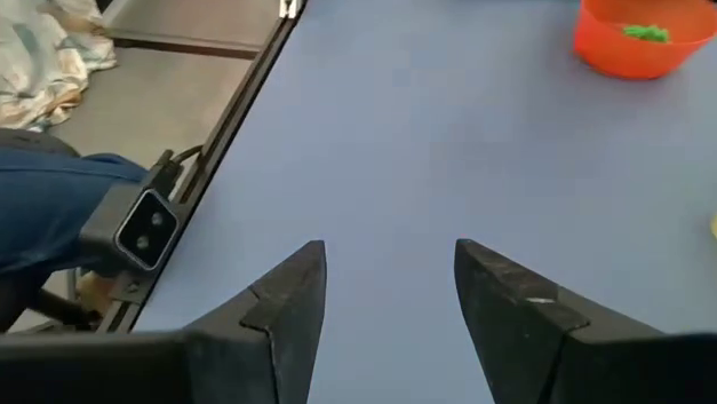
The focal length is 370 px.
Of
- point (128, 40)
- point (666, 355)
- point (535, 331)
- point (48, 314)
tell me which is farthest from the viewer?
point (128, 40)

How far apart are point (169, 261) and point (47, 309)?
31.88 inches

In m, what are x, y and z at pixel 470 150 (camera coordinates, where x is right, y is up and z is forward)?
(0.095, 0.044, 0.319)

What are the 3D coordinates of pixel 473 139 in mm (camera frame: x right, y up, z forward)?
(101, 55, 327)

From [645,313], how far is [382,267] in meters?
0.17

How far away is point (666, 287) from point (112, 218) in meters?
0.35

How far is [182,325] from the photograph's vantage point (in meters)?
0.24

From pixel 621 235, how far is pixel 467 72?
206 millimetres

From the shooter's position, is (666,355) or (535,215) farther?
(535,215)

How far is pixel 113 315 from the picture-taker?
0.24 metres

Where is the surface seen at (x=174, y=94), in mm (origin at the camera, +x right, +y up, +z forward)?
(-755, 441, 1520)

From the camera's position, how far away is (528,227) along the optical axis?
275 millimetres

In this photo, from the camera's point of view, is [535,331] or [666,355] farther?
[535,331]

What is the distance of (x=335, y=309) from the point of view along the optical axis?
9.64 inches

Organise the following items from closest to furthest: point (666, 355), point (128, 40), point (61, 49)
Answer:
point (666, 355)
point (61, 49)
point (128, 40)

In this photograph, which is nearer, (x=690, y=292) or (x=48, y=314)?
(x=690, y=292)

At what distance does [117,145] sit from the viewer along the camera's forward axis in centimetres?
136.6

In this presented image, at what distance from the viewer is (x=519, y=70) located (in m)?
0.38

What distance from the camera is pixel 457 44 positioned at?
0.41m

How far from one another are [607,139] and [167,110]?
1533 mm

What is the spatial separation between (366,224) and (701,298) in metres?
0.22

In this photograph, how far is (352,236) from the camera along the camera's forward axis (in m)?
0.28

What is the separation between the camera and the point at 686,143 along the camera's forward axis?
31.5cm
